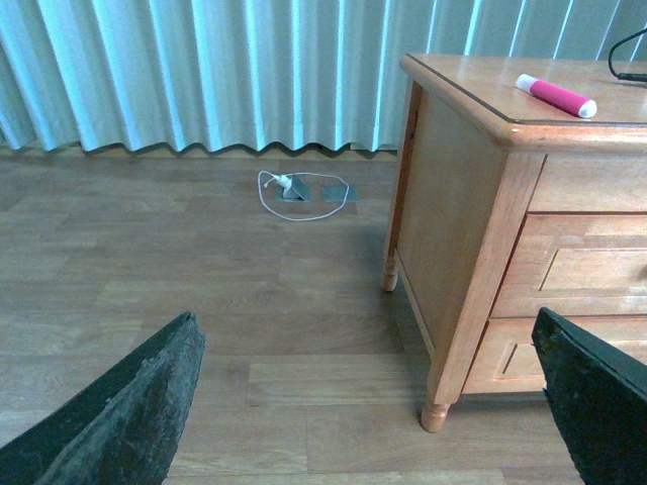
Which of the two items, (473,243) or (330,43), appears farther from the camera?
(330,43)

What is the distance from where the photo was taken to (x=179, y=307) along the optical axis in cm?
88.2

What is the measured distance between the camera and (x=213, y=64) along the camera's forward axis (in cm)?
140.0

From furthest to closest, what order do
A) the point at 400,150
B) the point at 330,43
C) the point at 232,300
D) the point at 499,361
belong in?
the point at 330,43 > the point at 232,300 > the point at 400,150 > the point at 499,361

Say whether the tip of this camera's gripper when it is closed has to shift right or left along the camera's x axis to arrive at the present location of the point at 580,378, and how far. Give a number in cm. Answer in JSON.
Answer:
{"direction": "right", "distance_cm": 4.4}

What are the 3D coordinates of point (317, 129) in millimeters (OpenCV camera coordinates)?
(-20, -462, 1573)

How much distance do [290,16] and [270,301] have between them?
0.978 meters

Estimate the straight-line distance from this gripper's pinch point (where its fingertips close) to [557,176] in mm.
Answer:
374

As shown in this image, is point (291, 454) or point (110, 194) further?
point (110, 194)

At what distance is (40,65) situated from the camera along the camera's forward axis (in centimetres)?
136.0

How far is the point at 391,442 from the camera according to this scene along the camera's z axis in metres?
0.640

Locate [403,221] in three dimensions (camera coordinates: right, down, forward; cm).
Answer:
(16.0, -5.2, 80.0)

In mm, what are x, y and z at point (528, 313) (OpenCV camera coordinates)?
(255, 81, 497)

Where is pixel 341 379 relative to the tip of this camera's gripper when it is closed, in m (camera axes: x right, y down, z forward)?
(0.024, 0.220, 0.638)

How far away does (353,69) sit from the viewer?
1.450 metres

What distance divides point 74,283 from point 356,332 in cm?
66.3

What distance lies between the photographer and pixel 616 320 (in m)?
0.513

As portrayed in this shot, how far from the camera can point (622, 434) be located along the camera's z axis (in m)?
0.072

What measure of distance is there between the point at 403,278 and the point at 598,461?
738 millimetres

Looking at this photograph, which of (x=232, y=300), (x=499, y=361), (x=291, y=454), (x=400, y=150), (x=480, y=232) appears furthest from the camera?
(x=232, y=300)

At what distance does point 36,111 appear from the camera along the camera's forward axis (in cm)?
140.4

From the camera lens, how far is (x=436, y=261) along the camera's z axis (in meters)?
0.592

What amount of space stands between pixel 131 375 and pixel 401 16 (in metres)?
1.539

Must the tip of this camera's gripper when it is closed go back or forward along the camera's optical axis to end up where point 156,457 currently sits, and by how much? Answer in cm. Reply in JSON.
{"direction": "back", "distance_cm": 2.0}

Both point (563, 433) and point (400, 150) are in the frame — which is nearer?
point (563, 433)

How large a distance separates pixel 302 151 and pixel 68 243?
3.006 ft

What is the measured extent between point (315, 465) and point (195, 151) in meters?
1.325
